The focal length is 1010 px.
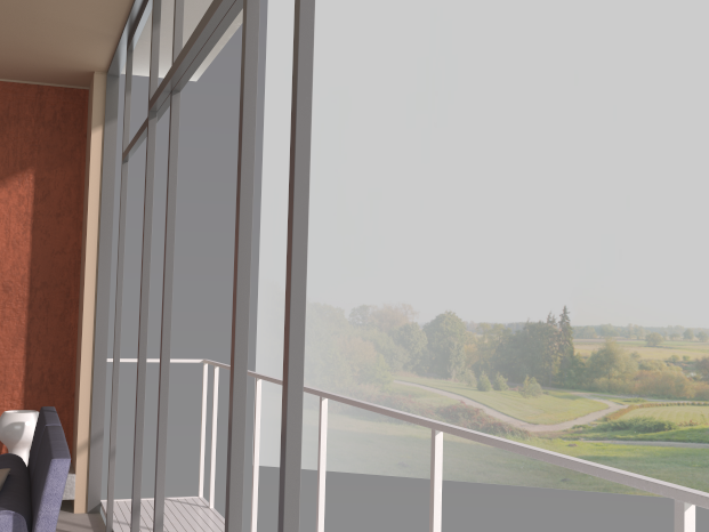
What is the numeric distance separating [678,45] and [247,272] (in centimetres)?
2154

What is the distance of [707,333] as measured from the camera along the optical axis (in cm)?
2170

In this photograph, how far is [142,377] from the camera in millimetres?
4770

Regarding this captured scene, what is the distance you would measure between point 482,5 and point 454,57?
4.59ft

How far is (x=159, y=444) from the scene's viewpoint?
4.29 metres

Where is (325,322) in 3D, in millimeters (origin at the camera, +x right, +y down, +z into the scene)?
(-694, 1387, 24999)

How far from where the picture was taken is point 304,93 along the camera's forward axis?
2.32 meters

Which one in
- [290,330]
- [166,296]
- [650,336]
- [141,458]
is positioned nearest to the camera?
[290,330]

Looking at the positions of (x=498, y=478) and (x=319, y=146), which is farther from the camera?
(x=319, y=146)

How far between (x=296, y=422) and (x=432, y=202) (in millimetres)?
22062

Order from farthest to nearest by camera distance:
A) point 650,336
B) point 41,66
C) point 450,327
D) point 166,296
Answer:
1. point 450,327
2. point 650,336
3. point 41,66
4. point 166,296

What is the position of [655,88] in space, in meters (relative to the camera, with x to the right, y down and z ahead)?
(6.77, -3.99, 22.38)

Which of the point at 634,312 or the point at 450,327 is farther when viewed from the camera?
the point at 450,327

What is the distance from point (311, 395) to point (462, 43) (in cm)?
931

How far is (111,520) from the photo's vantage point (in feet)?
20.9

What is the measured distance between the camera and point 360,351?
80.8 feet

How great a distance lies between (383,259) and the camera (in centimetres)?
2455

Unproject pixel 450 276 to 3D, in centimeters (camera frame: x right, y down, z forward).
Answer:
(228, 26, 2391)

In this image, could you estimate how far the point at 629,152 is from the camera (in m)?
22.5

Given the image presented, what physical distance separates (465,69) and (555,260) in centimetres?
510

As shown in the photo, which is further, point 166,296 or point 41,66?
point 41,66

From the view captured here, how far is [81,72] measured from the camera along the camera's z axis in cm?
746

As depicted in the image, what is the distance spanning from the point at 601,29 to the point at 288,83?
791 cm
